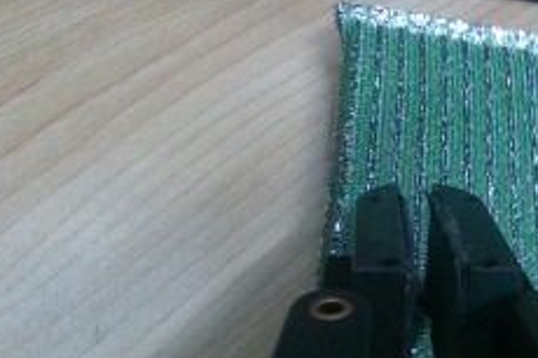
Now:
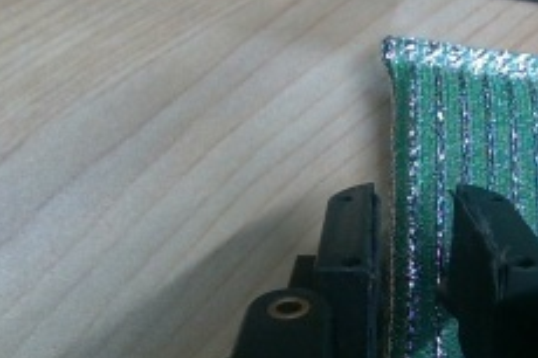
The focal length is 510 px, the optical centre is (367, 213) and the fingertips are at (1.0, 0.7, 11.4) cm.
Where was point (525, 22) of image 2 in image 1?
[476, 8]
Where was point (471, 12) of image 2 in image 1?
[426, 0]
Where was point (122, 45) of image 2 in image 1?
[126, 16]
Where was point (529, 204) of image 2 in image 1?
[456, 155]
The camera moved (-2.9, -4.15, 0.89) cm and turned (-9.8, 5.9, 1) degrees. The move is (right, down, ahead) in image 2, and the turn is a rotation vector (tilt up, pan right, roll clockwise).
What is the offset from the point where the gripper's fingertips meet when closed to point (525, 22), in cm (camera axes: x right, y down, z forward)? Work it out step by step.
In image 1: (476, 8)
Lens distortion: small
Corrected for the turn = (476, 8) rotated by (9.8, -5.9, -1) degrees = (425, -99)
Parallax in y = -99 − 22 = -121 px
Pixels from centre = -99 − 213 = -312 px
Depth = (focal length × move down − pixels from centre × move ahead) ÷ parallax = (510 × (-4.15) − (-312) × 0.89) ÷ (-121) = (-2116.5 − (-277.68)) ÷ (-121) = -1838.82 ÷ (-121) = 15.2 cm
Right of the camera = (x − centre x) × depth ÷ focal length = (525 − 367) × 15.2 ÷ 510 = 4.7 cm
Down from the camera = (y − centre y) × depth ÷ focal length = (22 − 213) × 15.2 ÷ 510 = -5.7 cm
From the fingertips = (right, down, depth) − fingertips = (4.7, -5.7, 15.2) − (1.0, 0.7, 11.4) = (3.7, -6.4, 3.8) cm
Between the fingers? no
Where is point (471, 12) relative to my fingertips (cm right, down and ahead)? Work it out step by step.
In image 1: (426, 0)
Lens distortion: small
Corrected for the turn = (426, 0) rotated by (9.8, -5.9, -1) degrees = (371, -110)
Parallax in y = -110 − 12 = -122 px
Pixels from centre = -110 − 213 = -323 px
Depth = (focal length × move down − pixels from centre × move ahead) ÷ parallax = (510 × (-4.15) − (-323) × 0.89) ÷ (-122) = (-2116.5 − (-287.47)) ÷ (-122) = -1829.03 ÷ (-122) = 15.0 cm
Right of the camera = (x − centre x) × depth ÷ focal length = (471 − 367) × 15.0 ÷ 510 = 3.1 cm
Down from the camera = (y − centre y) × depth ÷ focal length = (12 − 213) × 15.0 ÷ 510 = -5.9 cm
From the fingertips = (right, down, depth) − fingertips = (3.1, -5.9, 15.0) − (1.0, 0.7, 11.4) = (2.1, -6.6, 3.6) cm
Between the fingers? no
